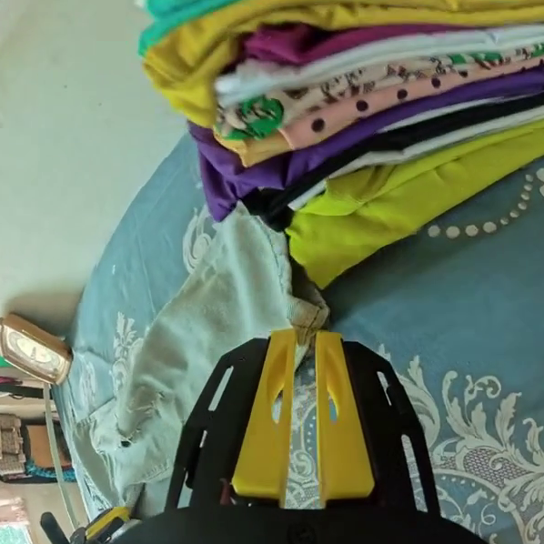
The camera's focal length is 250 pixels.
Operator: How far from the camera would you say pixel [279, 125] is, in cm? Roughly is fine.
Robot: 12 cm
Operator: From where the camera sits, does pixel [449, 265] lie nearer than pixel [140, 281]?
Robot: Yes
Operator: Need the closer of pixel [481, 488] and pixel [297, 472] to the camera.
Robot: Pixel [481, 488]
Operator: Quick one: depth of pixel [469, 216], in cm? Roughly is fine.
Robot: 18 cm
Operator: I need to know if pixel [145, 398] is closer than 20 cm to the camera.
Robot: No
